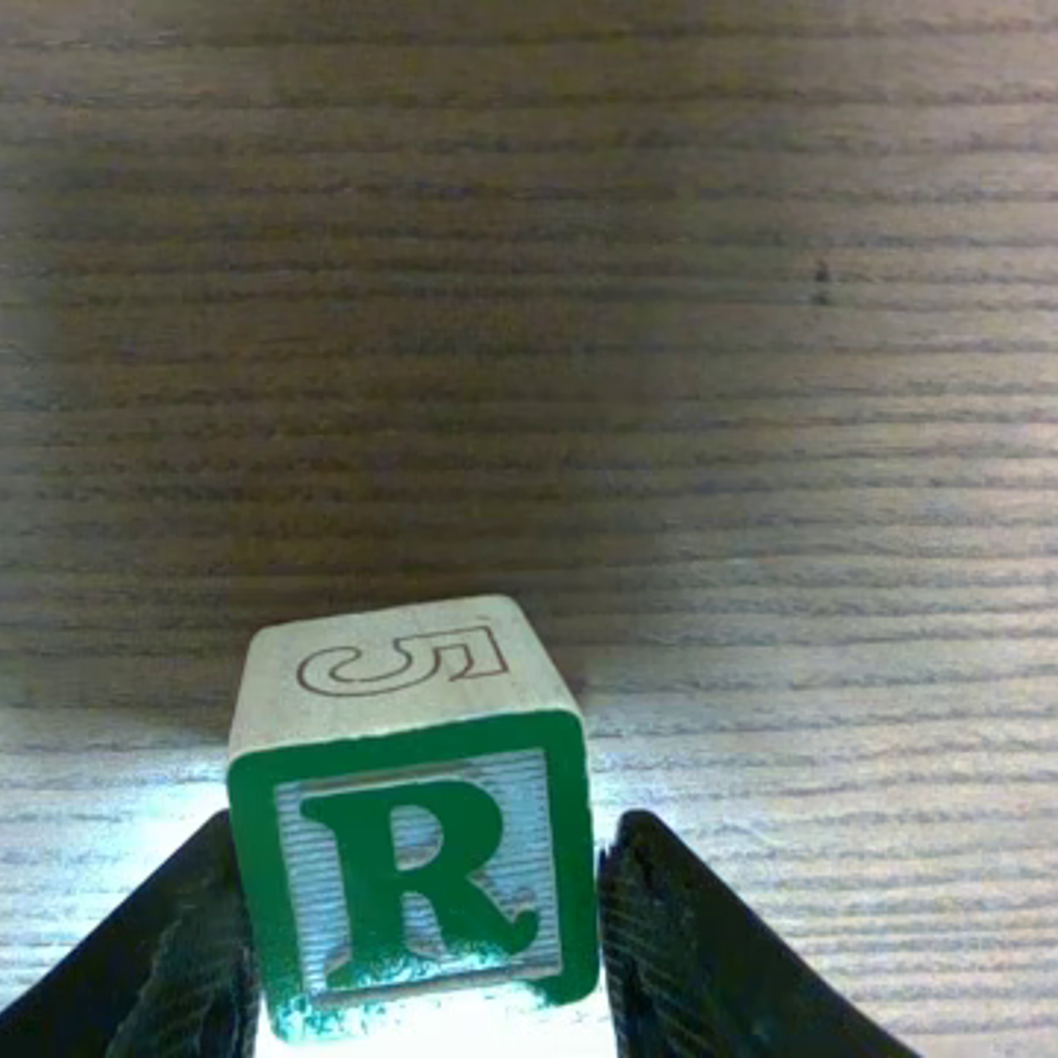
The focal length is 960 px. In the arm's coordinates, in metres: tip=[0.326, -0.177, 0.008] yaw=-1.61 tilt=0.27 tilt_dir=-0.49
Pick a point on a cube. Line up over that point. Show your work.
Cube: pixel (407, 747)
Going straight down, the gripper lands at: (415, 867)
Offset right in the image ≈ -0.002 m
Offset up in the image ≈ 0.019 m
Image right, in the arm's axes = (cos(yaw), sin(yaw)) = (cos(-1.61), sin(-1.61)) = (-0.039, -0.999)
Image up, in the arm's axes = (-sin(yaw), cos(yaw)) = (0.999, -0.039)
Move = offset right × image right + offset up × image up = -0.002 × (-0.039, -0.999) + 0.019 × (0.999, -0.039) = (0.019, 0.001) m
Target = tip + move = (0.326, -0.177) + (0.019, 0.001) = (0.345, -0.176) m
Distance to move = √(0.019² + 0.001²) = 0.019 m
Already lined up (within 0.02 m)? 0.019 < 0.02, so yes
